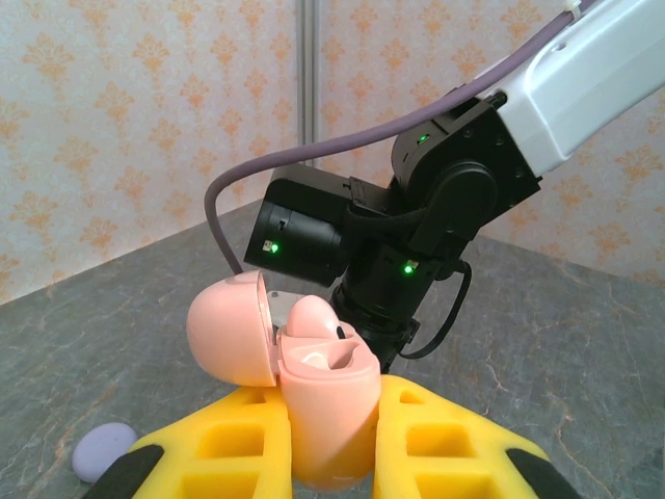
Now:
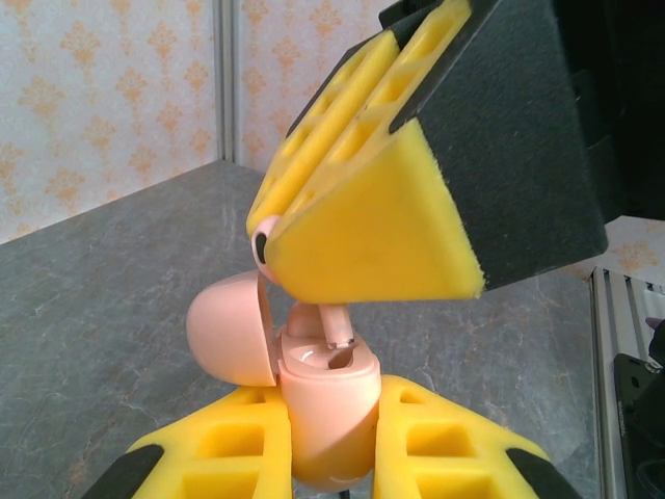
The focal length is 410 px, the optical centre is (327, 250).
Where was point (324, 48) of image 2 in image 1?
[394, 79]
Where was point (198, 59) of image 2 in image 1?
[284, 97]
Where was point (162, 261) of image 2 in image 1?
hidden
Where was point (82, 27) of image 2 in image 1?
[196, 78]
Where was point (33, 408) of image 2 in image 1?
[161, 371]
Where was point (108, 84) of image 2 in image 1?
[213, 122]
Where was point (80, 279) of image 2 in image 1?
[190, 278]
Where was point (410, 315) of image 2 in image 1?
[475, 315]
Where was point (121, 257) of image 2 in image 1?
[221, 262]
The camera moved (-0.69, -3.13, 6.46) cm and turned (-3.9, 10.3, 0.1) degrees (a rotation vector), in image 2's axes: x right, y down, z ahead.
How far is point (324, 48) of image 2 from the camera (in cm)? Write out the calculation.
Match in image 1: (394, 79)
Lens distortion: small
Without the rotation = (394, 79) rotated by (3.9, -10.3, -0.1) degrees = (320, 48)
Parallax in x = 320 − 324 = -4 px, too small to triangulate
Depth ≈ 70.1 cm
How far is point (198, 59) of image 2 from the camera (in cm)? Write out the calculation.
Match in image 1: (284, 97)
Lens distortion: small
Without the rotation = (284, 97) rotated by (3.9, -10.3, -0.1) degrees = (204, 58)
Parallax in x = 204 − 198 = 6 px, too small to triangulate
Depth ≈ 74.8 cm
